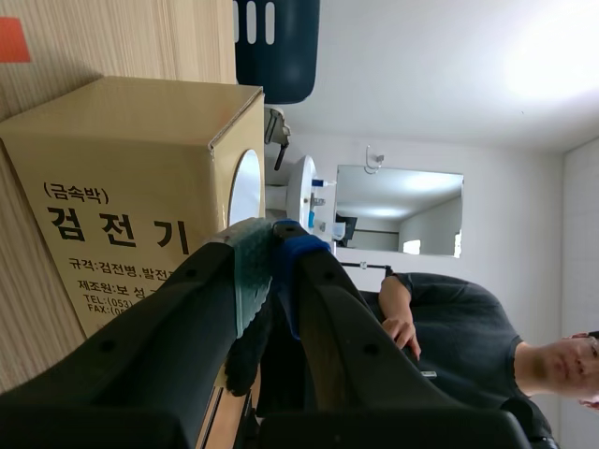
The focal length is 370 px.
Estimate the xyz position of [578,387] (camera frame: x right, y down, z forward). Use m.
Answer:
(0.585, 0.354, 0.773)

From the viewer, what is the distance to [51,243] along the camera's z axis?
198 millimetres

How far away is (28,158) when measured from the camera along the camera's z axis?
0.17 m

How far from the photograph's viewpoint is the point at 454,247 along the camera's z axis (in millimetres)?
2649

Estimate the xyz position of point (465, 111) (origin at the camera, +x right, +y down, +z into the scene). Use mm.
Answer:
(994, -688, 2260)

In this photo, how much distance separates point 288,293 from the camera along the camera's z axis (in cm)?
10.4

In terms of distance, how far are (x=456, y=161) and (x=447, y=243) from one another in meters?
0.61

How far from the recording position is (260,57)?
3.593 ft

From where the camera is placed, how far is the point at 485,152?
264.4cm

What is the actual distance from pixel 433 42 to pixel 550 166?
1.51 meters

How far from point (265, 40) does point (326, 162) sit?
5.570 feet

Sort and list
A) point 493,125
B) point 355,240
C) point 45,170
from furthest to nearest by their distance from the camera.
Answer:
1. point 355,240
2. point 493,125
3. point 45,170

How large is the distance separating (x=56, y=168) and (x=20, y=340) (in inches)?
3.98

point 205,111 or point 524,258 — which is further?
point 524,258

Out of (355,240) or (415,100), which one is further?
(355,240)

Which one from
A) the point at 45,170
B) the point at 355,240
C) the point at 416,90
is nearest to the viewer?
the point at 45,170

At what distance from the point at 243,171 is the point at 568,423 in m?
3.10

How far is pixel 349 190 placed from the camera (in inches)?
118.24

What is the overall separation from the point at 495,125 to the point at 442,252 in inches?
38.01

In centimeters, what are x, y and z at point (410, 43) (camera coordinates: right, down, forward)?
(50.8, -86.8, 176.1)

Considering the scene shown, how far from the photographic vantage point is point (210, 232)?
17.8cm

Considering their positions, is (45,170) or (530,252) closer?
(45,170)

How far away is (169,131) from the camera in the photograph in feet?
0.54
